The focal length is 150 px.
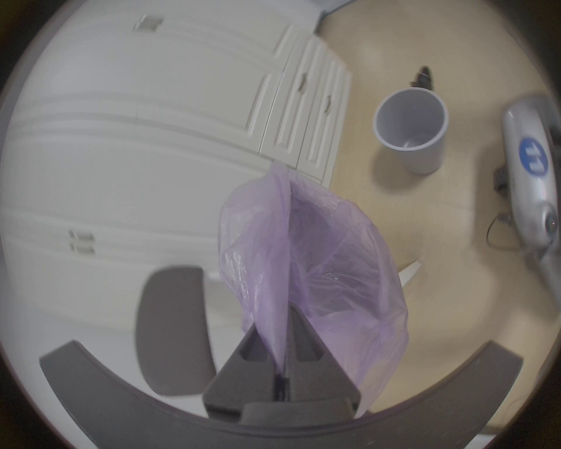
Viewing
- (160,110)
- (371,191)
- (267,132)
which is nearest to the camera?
(160,110)

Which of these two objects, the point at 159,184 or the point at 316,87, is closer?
the point at 159,184

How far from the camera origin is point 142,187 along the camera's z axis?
363 mm

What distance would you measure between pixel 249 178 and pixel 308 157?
31.2 centimetres

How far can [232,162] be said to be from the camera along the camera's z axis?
19.65 inches

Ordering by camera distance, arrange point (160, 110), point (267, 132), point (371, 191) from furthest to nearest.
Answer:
point (371, 191) > point (267, 132) > point (160, 110)

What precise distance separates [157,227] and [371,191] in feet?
2.791

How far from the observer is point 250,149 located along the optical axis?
51.9cm

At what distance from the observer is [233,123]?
1.507 feet

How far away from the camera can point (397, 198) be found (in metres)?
0.505

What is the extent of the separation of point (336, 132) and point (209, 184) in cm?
71.1

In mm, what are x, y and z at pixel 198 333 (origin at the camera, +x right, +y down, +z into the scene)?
(-211, 282, 312)

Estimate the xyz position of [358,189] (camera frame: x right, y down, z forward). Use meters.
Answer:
(0.374, -0.168, 0.658)

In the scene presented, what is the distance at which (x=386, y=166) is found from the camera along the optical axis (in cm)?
54.7

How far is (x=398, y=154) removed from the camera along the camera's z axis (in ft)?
1.174

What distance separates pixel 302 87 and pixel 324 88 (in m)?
0.161

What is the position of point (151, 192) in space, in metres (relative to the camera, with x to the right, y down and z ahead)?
(-0.407, -0.102, 0.383)

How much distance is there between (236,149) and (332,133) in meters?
0.536

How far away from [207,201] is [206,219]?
64mm

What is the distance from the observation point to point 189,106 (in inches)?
14.31

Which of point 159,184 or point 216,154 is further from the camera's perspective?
point 216,154

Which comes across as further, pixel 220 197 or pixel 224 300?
pixel 224 300

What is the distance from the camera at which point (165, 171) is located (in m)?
0.391
